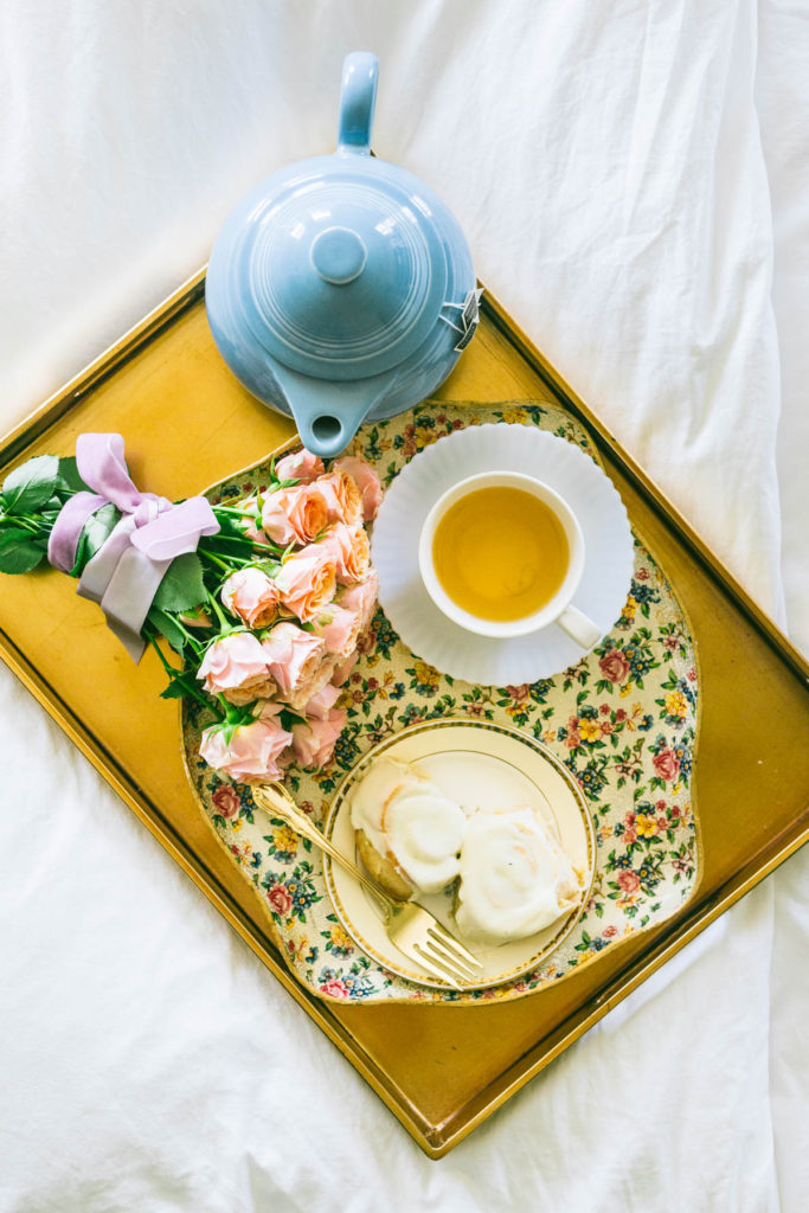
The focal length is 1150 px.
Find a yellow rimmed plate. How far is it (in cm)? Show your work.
Position in the image: (472, 785)
Edges: (385, 967), (525, 735)
Size in pixels = sqrt((525 - 385)**2 + (967 - 735)**2) = 271 px
Real size ~ 17.1 cm
Distance from the camera = focal length * real size / size in pixels = 1150 * 17.1 / 271 = 72.6 cm
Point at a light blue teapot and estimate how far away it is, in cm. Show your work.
Position in the image: (340, 282)
Edges: (325, 456), (361, 52)
Size in pixels = sqrt((361 - 325)**2 + (456 - 52)**2) = 406 px
Real size ~ 21.6 cm
Distance from the camera = focal length * real size / size in pixels = 1150 * 21.6 / 406 = 61.2 cm
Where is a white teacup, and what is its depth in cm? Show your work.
Position in the image: (550, 608)
Edges: (441, 496), (594, 644)
Size in pixels = sqrt((594 - 441)**2 + (644 - 496)**2) = 213 px
Real size ~ 12.6 cm
Distance from the camera = focal length * real size / size in pixels = 1150 * 12.6 / 213 = 68.0 cm
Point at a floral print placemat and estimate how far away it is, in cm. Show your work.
Position in the image: (566, 712)
Edges: (270, 925), (678, 605)
Size in pixels = sqrt((678 - 270)**2 + (925 - 605)**2) = 519 px
Real size ~ 32.5 cm
Distance from the camera = focal length * real size / size in pixels = 1150 * 32.5 / 519 = 72.0 cm
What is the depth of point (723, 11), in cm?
74.2
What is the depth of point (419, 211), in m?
0.621
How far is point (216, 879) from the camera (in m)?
0.710
